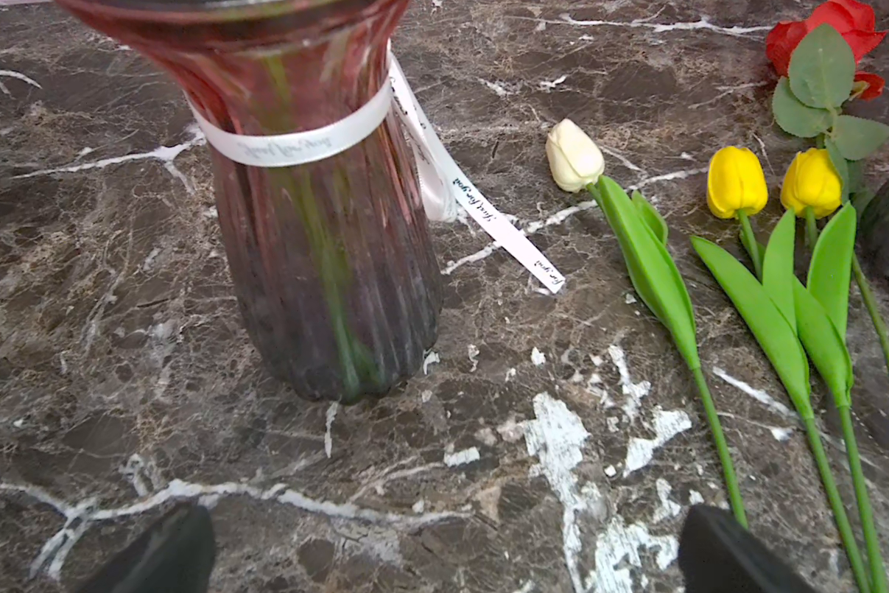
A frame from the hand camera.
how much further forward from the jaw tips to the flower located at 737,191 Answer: 23.8 cm
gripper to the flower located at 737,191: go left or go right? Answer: right
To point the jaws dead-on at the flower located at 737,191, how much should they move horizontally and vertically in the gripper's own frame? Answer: 18.9 cm to the right, then 2.4 cm down
